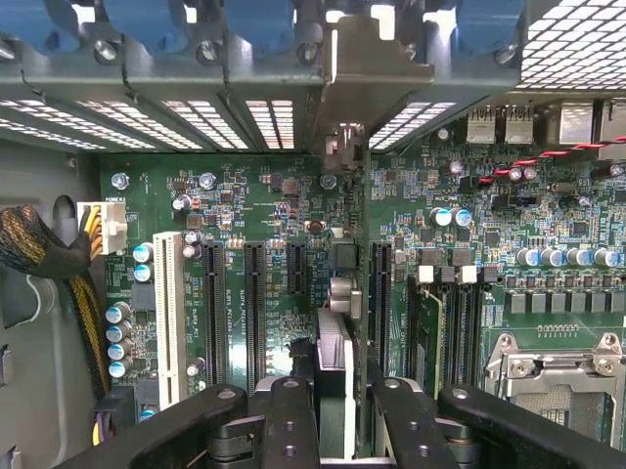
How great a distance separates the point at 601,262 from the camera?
0.192m

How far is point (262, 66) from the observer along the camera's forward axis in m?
0.079

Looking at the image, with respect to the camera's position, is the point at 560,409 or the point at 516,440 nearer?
the point at 516,440

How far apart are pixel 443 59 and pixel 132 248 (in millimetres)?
164

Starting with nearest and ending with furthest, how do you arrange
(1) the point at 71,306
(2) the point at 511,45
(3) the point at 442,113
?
1. (2) the point at 511,45
2. (3) the point at 442,113
3. (1) the point at 71,306

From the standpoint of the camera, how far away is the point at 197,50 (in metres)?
0.077

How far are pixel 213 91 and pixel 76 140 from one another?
0.090 meters

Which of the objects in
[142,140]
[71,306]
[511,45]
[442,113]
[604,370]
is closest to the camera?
[511,45]

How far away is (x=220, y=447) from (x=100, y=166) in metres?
0.149

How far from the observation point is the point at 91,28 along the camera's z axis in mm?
75

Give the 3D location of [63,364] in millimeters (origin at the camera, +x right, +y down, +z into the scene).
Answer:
(-109, 55, 167)

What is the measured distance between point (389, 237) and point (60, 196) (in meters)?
0.153

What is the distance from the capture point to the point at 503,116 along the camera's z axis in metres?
0.175

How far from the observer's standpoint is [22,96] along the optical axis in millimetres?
87

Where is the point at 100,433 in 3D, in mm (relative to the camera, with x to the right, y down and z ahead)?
(-93, 86, 168)

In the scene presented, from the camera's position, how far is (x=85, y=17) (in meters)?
0.074

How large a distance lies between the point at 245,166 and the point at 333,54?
115 mm

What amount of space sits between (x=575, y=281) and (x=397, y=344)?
0.321ft

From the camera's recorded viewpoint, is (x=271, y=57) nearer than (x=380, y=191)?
Yes

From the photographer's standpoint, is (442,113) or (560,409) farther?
(560,409)

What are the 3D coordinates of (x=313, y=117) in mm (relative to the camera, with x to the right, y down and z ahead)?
(0, -35, 111)

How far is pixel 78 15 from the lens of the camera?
2.87 inches

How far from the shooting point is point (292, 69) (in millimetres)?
79
